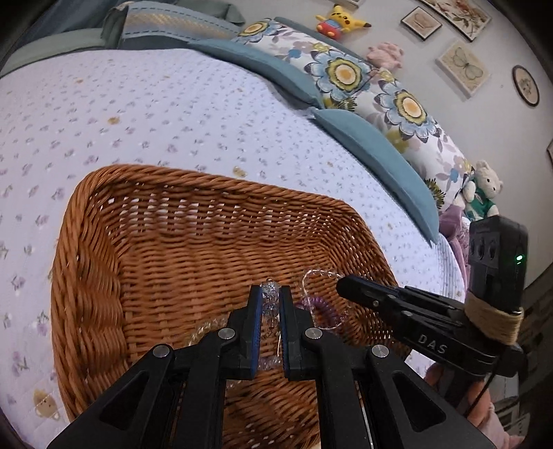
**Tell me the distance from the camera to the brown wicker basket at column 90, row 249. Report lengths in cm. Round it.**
9 cm

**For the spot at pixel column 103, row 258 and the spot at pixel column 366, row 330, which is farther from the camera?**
The spot at pixel column 366, row 330

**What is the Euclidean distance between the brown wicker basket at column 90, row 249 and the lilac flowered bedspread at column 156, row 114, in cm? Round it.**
28 cm

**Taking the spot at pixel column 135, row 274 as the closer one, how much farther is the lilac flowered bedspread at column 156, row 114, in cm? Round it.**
13 cm

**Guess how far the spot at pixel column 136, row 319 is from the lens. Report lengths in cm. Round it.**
11 cm

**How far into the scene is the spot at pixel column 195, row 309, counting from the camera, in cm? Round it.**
14 cm

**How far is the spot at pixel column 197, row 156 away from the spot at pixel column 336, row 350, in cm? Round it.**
27 cm

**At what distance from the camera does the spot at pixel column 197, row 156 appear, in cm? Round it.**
26 cm

